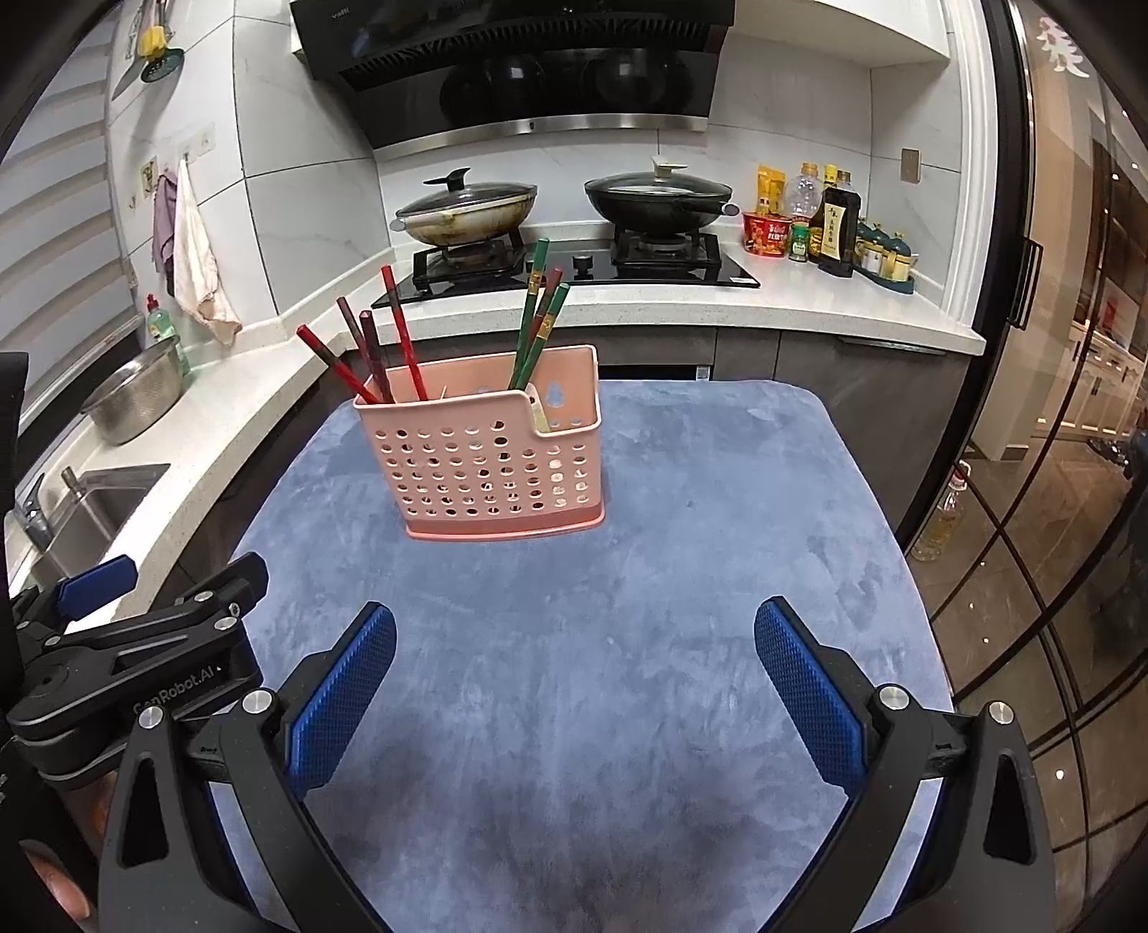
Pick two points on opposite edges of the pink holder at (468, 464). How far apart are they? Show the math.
Actual span ≈ 15.8 cm
Edges: (472, 357), (493, 539)
Span in pixels = √((493 − 472)² + (539 − 357)²) = 183 px
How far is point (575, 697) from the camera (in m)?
0.28
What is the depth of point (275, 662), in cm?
29.4
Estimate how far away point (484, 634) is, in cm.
31.9
